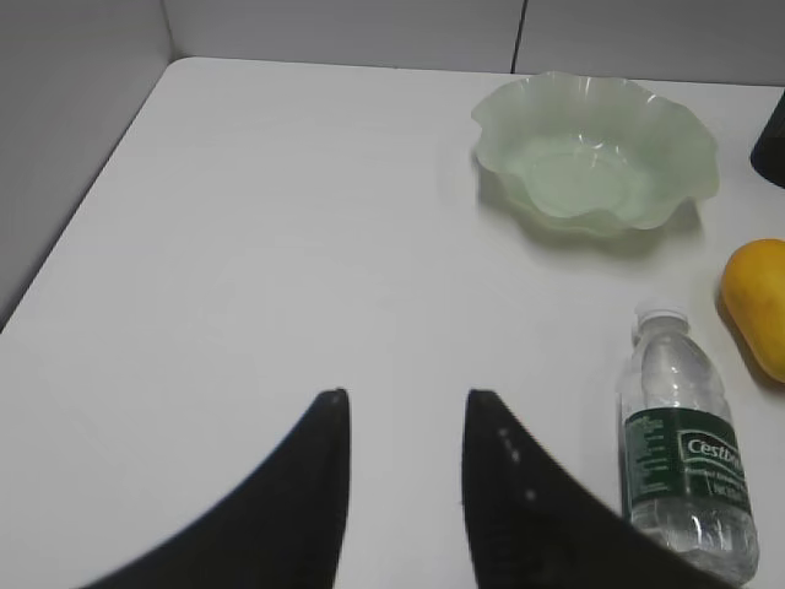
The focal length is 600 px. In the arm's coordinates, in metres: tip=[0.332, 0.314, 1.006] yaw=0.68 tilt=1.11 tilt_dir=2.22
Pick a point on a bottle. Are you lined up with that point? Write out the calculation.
Bottle: pixel (688, 497)
Where the gripper would land if lowered straight down: below the picture
Error right in the picture ≈ 0.157 m
Error up in the picture ≈ 0.066 m
Picture right, in the arm's axes = (cos(yaw), sin(yaw)) = (cos(0.68), sin(0.68)) = (0.778, 0.629)
Picture up, in the arm's axes = (-sin(yaw), cos(yaw)) = (-0.629, 0.778)
Move = error right · picture right + error up · picture up = 0.157 · (0.778, 0.629) + 0.066 · (-0.629, 0.778) = (0.081, 0.150) m
New position = tip + move = (0.332, 0.314) + (0.081, 0.150) = (0.413, 0.464) m
Distance to move = √(0.081² + 0.150²) = 0.170 m
Lined up (within 0.02 m)? 0.170 ≥ 0.02, so no
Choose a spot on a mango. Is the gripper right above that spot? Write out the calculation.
Mango: pixel (753, 279)
Where the gripper would land if lowered straight down: below the picture
Error right in the picture ≈ 0.260 m
Error up in the picture ≈ 0.227 m
Picture right, in the arm's axes = (cos(yaw), sin(yaw)) = (cos(0.68), sin(0.68)) = (0.778, 0.629)
Picture up, in the arm's axes = (-sin(yaw), cos(yaw)) = (-0.629, 0.778)
Move = error right · picture right + error up · picture up = 0.260 · (0.778, 0.629) + 0.227 · (-0.629, 0.778) = (0.059, 0.340) m
New position = tip + move = (0.332, 0.314) + (0.059, 0.340) = (0.391, 0.654) m
Distance to move = √(0.059² + 0.340²) = 0.345 m
Lined up (within 0.02 m)? 0.345 ≥ 0.02, so no
